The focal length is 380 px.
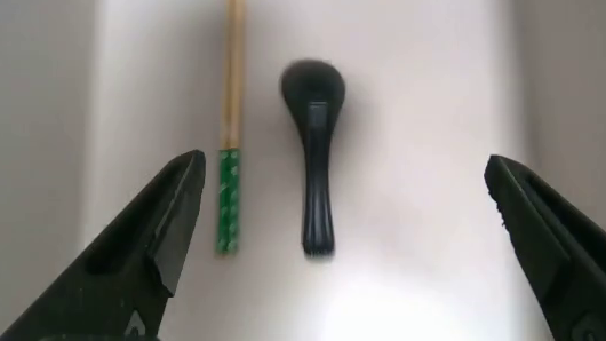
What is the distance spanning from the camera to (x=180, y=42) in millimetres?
278

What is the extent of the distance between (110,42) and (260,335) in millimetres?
235

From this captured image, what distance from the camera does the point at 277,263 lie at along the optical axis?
0.860 ft

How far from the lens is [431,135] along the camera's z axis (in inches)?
11.13

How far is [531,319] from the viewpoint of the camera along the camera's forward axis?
0.845 feet

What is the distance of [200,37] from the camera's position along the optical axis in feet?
0.92

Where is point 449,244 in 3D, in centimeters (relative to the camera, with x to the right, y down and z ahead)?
(10.8, 5.4, 26.8)

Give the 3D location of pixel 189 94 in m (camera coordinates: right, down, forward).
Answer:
(-0.083, -0.056, 0.277)

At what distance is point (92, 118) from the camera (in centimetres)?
27.2

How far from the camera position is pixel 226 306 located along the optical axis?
256 millimetres

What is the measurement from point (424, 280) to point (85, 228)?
0.788 feet

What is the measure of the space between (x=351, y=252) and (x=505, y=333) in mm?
124

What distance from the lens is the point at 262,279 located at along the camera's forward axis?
0.26 metres

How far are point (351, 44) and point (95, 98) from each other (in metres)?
0.19

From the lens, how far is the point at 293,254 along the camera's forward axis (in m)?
0.26

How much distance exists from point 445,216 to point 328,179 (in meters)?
0.09

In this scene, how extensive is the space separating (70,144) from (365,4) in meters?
0.23

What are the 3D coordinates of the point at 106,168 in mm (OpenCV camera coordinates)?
(-138, -1, 268)
